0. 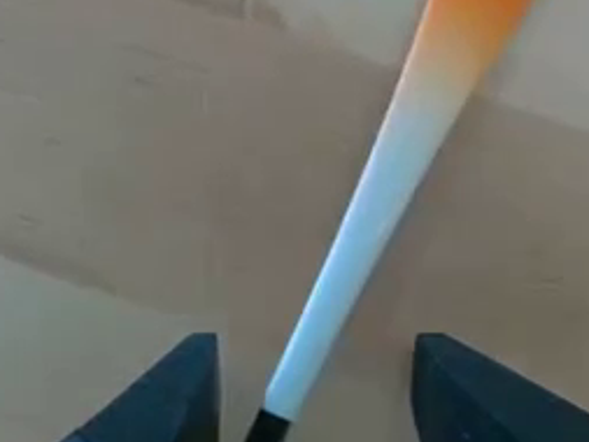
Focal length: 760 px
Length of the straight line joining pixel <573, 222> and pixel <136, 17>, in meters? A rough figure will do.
About 0.07 meters.

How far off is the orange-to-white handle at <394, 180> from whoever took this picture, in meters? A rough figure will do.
About 0.11 meters.

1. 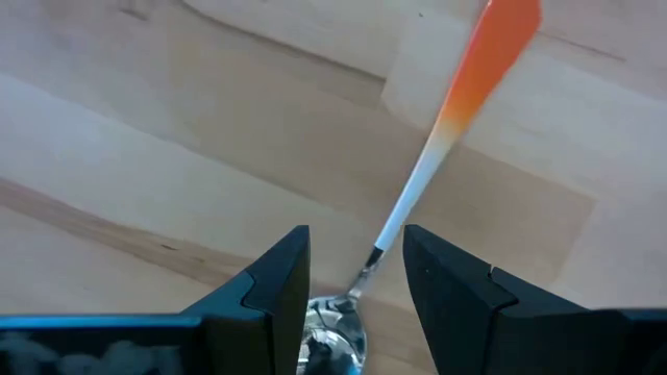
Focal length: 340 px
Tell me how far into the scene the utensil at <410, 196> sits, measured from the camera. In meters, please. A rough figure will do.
About 0.14 meters.

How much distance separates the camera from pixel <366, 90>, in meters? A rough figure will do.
About 0.14 meters.

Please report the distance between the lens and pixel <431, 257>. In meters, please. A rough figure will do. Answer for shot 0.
About 0.11 meters.

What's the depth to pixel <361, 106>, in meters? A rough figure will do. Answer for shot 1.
About 0.14 meters.

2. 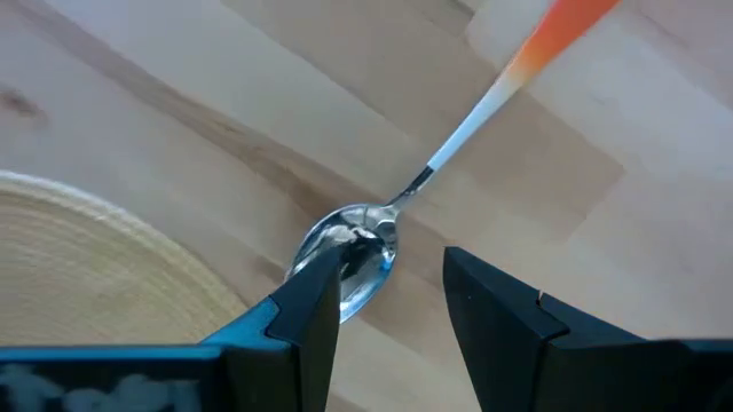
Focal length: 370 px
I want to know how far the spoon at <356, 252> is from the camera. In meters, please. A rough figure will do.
About 0.17 meters.

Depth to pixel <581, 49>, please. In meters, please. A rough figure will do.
About 0.16 meters.

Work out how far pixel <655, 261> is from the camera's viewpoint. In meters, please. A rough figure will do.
About 0.17 meters.

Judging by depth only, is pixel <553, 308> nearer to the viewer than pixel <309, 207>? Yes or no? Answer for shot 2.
Yes.

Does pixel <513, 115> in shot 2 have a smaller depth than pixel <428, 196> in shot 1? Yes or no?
No.

